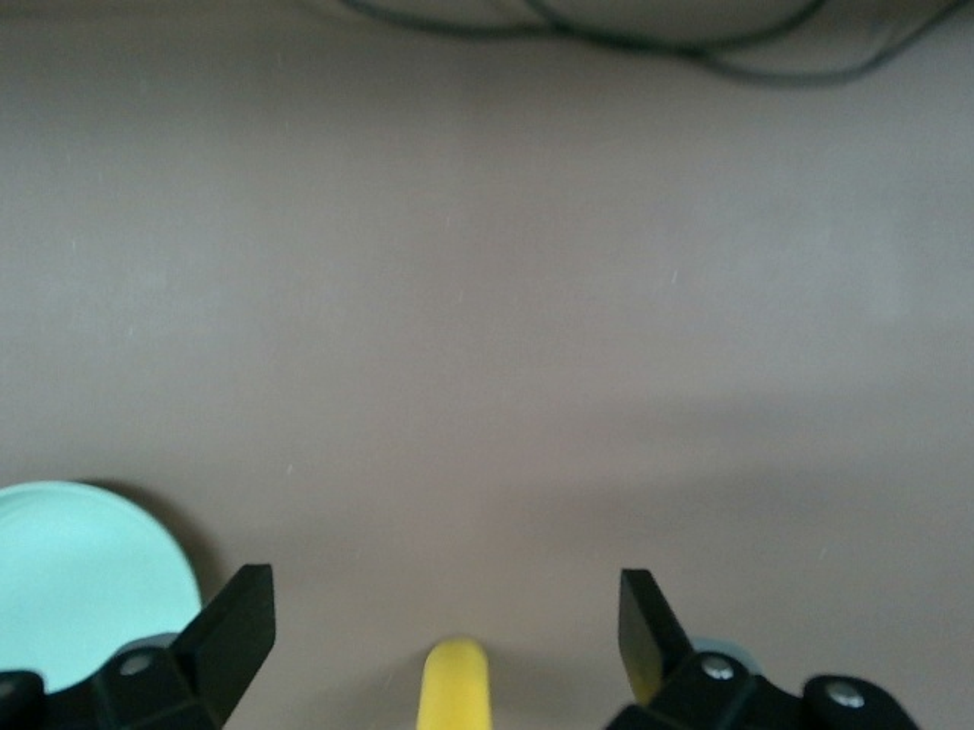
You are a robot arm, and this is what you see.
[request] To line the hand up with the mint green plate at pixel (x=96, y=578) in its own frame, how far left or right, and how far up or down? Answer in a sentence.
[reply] It's 273 millimetres to the left and 123 millimetres down in the gripper's frame.
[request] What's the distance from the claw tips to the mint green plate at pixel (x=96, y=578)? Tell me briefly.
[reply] 389 millimetres away.
